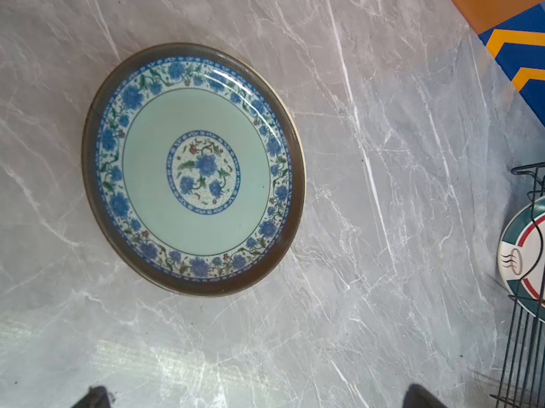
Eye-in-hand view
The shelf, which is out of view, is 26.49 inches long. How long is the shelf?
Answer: The shelf is 26.49 inches long.
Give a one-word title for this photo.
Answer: Plates
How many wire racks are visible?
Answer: There is one wire rack.
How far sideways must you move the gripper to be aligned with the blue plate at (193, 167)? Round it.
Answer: Left: 4 cm.
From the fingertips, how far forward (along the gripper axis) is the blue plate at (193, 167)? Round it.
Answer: Around 14 cm.
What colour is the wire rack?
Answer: Black
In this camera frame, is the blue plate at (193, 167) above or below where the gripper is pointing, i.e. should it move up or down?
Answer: Up.
